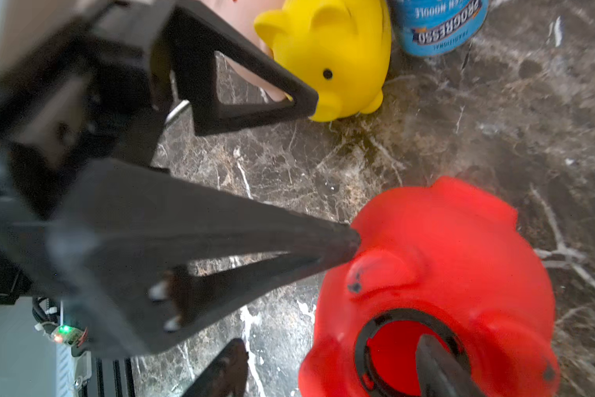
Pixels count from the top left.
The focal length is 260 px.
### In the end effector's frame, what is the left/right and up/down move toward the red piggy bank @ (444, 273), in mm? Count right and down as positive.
+42, -23

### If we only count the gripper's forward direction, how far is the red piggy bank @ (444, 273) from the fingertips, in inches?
0.5

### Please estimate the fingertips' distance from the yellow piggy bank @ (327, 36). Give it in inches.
7.3

